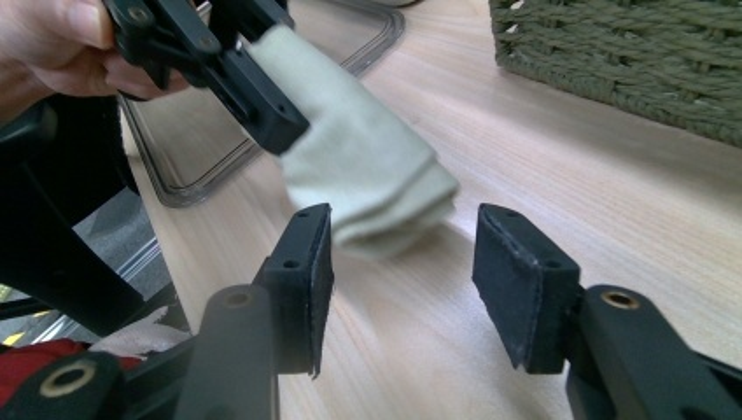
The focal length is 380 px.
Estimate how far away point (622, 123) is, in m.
0.154
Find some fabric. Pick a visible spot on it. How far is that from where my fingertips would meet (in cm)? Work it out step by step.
Where the fingertips would meet: pixel (400, 230), depth ≈ 11.2 cm
Fabric: pixel (359, 165), depth ≈ 13.4 cm
Forward = object depth − fingertip depth = 13.4 − 11.2 = 2.2 cm
Right of the fingertips ≈ -1.3 cm
Down from the fingertips ≈ -2.2 cm
Total distance = √(forward² + right² + down²) = √(2.2² + (-1.3)² + (-2.2)²) = 3.4 cm
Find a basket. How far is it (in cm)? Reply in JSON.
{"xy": [639, 55], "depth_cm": 13.5}
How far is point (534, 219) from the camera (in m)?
0.145
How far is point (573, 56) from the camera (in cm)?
15.8
